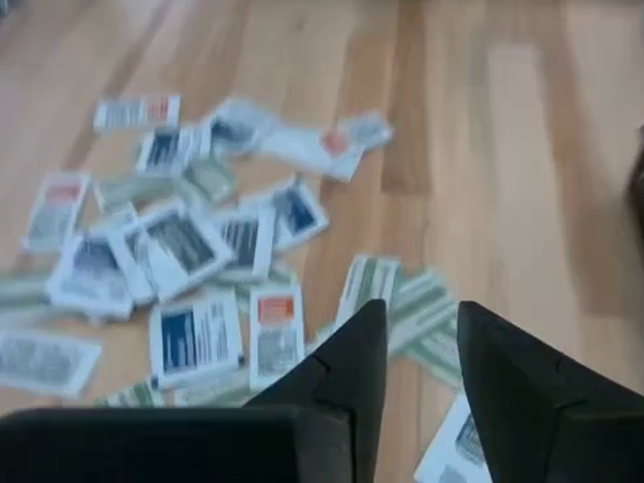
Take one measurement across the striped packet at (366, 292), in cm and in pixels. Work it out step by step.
Actual size ≈ 3.2 cm
Opposite edges: (344, 287), (392, 298)
Apparent size = sqrt((392 - 344)^2 + (298 - 287)^2) = 49 px
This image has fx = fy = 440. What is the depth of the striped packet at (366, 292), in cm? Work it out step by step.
Depth = focal length * actual size / apparent size = 440 * 3.2 / 49 = 28.7 cm
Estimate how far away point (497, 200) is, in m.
0.318
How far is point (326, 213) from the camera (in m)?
0.306
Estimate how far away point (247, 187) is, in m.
0.314
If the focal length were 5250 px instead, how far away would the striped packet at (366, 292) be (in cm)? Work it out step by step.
Depth = focal length * actual size / apparent size = 5250 * 3.2 / 49 = 342.9 cm
